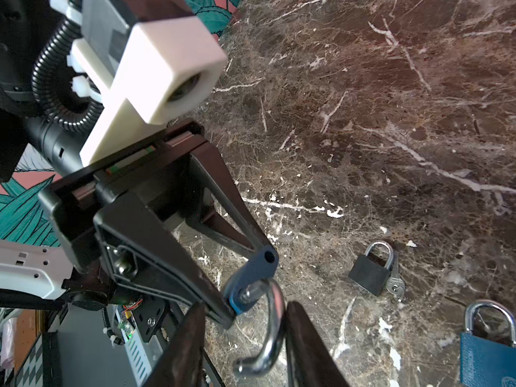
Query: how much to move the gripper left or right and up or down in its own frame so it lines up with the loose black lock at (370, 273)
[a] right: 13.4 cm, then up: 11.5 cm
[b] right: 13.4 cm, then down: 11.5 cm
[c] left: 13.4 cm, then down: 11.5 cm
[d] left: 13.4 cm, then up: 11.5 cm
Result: [b]
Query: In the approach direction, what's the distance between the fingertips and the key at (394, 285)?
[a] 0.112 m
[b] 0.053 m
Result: [a]
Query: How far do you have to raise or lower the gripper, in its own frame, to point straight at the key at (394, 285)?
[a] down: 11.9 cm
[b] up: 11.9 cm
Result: [a]
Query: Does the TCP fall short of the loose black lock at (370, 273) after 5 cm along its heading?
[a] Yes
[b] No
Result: [a]
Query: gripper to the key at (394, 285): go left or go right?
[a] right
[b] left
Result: [a]
